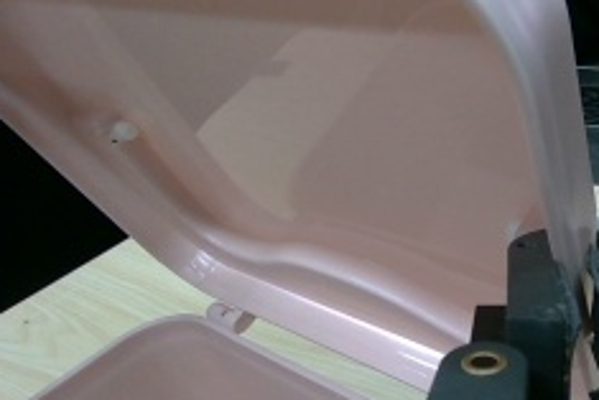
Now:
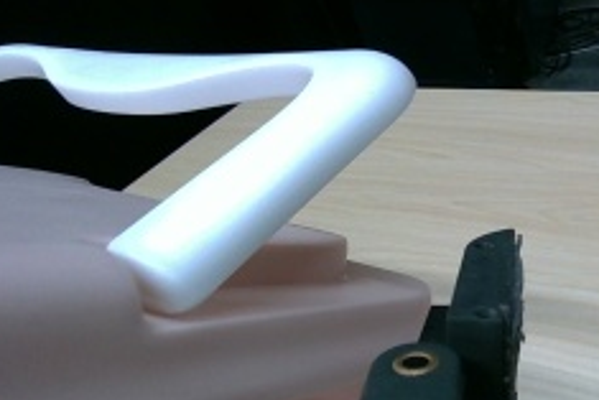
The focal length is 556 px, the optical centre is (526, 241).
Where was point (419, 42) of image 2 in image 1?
hidden
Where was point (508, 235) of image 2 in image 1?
on the gripper
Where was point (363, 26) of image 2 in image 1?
hidden
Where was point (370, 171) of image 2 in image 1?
hidden
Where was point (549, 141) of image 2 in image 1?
hidden
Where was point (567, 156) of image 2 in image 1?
out of view
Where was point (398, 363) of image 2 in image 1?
on the gripper
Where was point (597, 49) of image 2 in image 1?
out of view
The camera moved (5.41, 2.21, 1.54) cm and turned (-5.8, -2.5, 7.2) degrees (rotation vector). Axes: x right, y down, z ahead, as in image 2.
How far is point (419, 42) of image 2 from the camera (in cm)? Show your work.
Same point in image 1: hidden, so can't triangulate
Estimated depth ≈ 161.8 cm
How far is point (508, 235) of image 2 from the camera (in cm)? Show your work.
Same point in image 1: it moves with the camera, so can't triangulate
Estimated depth ≈ 10.6 cm
